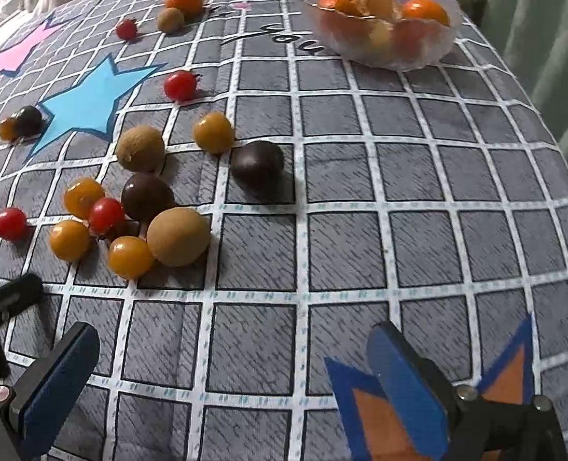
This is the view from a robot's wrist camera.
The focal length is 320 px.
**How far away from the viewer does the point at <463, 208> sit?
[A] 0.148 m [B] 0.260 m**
A

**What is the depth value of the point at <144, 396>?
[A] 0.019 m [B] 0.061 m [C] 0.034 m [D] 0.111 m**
D

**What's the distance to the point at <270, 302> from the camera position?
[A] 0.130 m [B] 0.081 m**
A

